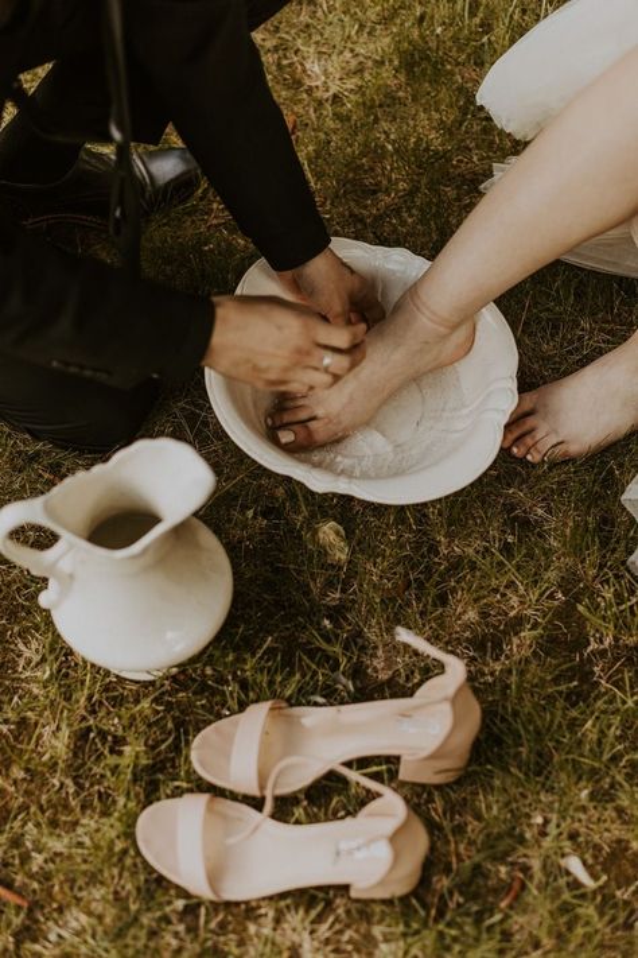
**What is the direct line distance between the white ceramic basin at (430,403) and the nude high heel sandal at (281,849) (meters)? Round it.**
~0.5 m

